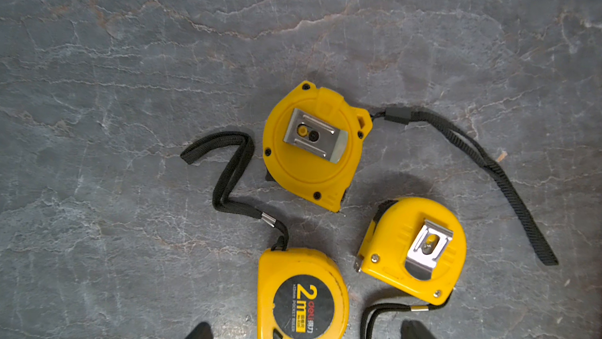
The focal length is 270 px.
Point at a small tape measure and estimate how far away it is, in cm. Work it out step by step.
Position in the image: (413, 246)
Edge pixels: (397, 288), (436, 202)
Span in pixels = √((436 - 397)² + (288 - 202)²) = 94 px
Real span ≈ 5.3 cm
Distance = focal length × real span / span in pixels = 270 × 5.3 / 94 = 15.2 cm
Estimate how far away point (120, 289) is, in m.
0.177
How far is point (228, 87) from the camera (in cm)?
17.9
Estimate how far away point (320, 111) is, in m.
0.152
